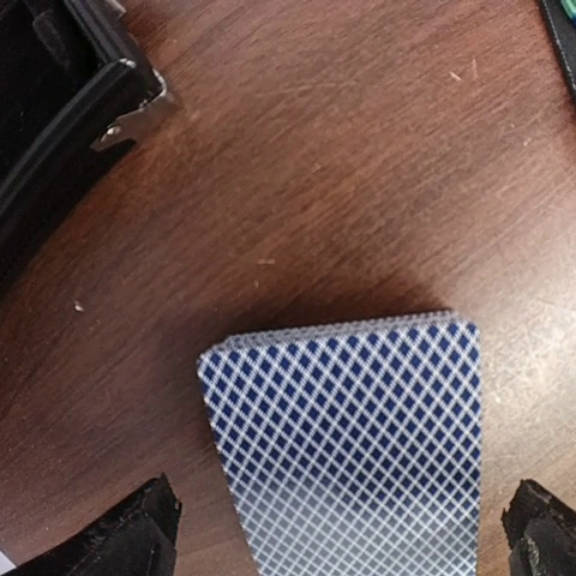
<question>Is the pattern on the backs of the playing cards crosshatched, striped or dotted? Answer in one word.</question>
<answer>Crosshatched</answer>
<question>From the camera, how far is the deck located at (353, 444)?</question>
<answer>The depth is 87 millimetres.</answer>
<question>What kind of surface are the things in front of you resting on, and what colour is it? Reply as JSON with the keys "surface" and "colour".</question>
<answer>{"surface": "wood-grain tabletop", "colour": "brown"}</answer>
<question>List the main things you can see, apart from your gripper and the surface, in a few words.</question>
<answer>Card deck, black object with metal corners</answer>
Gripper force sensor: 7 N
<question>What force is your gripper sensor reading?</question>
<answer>7 N</answer>
